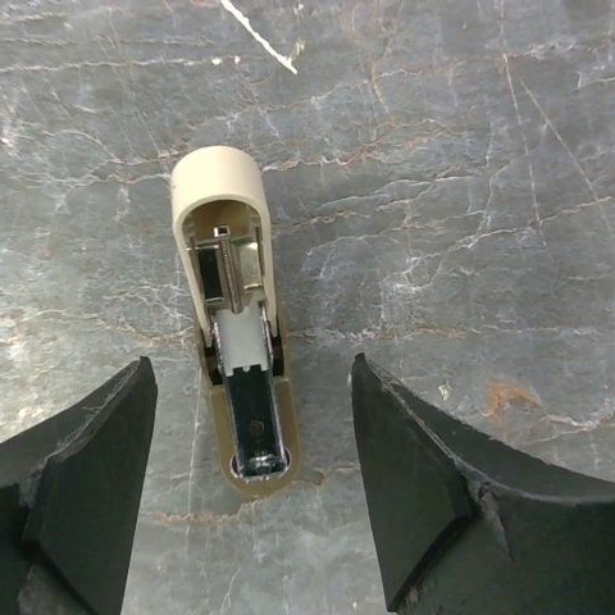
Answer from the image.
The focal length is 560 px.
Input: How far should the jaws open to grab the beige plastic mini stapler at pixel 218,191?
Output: Maybe 2.6 centimetres.
